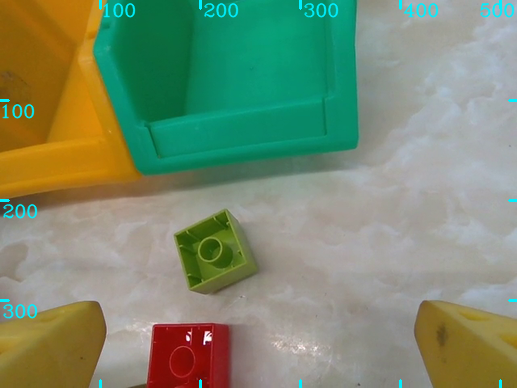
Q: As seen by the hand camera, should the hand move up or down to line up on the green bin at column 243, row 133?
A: Up
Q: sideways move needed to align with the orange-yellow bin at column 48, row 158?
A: 0.124 meters to the left
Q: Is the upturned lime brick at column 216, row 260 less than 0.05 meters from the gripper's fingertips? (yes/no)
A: No
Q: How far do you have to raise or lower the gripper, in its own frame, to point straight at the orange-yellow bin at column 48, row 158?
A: 0.012 meters up
